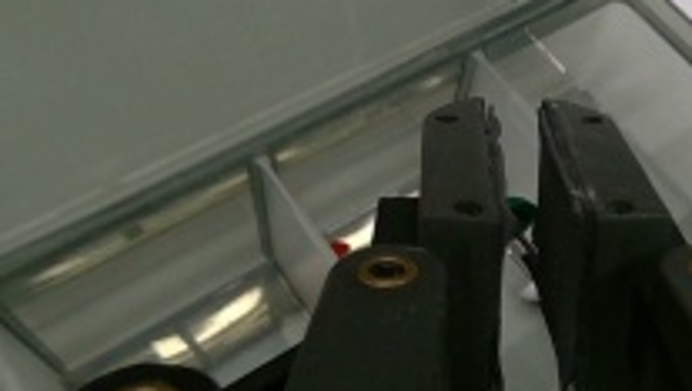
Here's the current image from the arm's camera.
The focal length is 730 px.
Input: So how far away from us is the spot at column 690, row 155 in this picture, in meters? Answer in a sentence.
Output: The spot at column 690, row 155 has a depth from the camera of 0.181m.
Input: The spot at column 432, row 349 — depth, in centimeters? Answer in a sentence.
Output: The spot at column 432, row 349 has a depth from the camera of 6.4cm.
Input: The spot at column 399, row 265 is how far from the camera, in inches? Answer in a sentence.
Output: Relative to the camera, the spot at column 399, row 265 sits at a depth of 3.0in.
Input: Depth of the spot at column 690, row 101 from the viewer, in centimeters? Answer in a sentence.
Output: The spot at column 690, row 101 has a depth from the camera of 15.4cm.
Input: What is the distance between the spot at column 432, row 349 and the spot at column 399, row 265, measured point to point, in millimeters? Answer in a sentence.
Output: distance from the spot at column 432, row 349 to the spot at column 399, row 265 is roughly 13mm
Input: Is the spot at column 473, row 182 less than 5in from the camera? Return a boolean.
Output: true
